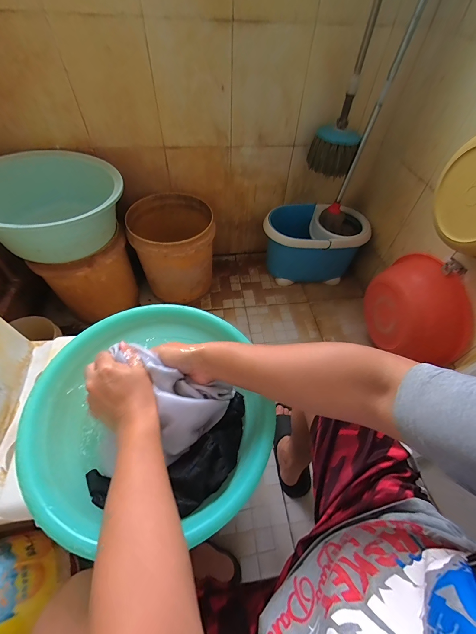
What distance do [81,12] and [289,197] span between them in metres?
0.888

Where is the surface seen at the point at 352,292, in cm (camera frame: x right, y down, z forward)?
(55.9, -12.0, 133.9)

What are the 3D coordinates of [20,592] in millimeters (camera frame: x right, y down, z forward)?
(-361, 459, 454)

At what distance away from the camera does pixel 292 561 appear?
41.2 centimetres

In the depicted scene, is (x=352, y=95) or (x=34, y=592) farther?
(x=352, y=95)

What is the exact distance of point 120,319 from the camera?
19.48 inches

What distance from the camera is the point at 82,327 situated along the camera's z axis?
3.809 ft

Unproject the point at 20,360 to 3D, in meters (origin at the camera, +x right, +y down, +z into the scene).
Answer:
(-0.483, 0.096, 0.606)

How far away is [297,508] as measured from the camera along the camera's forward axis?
0.789 m

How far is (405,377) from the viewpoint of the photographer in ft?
0.956

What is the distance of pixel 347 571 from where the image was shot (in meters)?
0.315

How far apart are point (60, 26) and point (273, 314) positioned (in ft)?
3.682

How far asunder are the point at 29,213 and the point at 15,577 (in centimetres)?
90.8

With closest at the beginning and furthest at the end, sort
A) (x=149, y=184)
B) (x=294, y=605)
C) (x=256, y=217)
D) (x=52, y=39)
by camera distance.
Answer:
(x=294, y=605)
(x=52, y=39)
(x=149, y=184)
(x=256, y=217)

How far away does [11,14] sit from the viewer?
718mm

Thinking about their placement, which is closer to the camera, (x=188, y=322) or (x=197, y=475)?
(x=197, y=475)

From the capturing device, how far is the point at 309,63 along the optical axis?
923 millimetres

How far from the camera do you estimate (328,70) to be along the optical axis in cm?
92.5

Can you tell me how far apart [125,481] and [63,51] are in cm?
113.7

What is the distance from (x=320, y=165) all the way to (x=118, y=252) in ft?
2.686

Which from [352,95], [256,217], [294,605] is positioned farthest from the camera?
[256,217]

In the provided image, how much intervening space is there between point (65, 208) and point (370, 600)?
1151 millimetres

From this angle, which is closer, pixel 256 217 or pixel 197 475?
pixel 197 475
